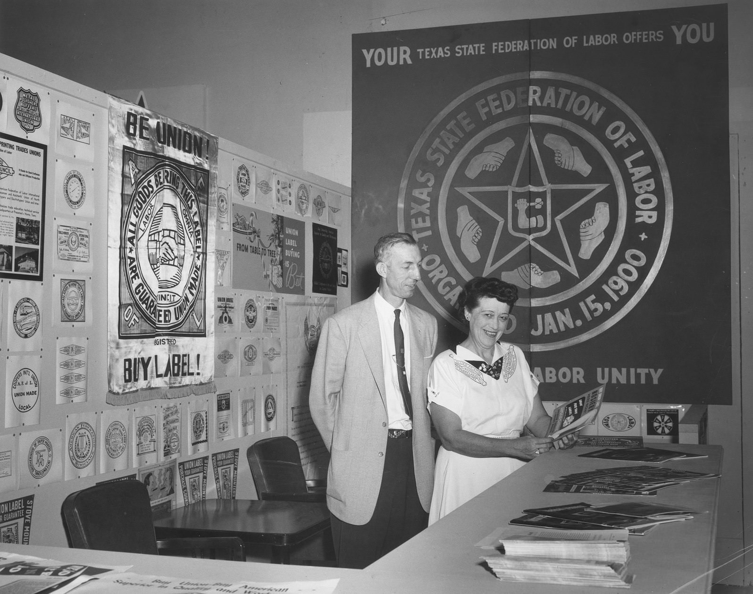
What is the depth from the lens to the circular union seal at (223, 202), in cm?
372.9
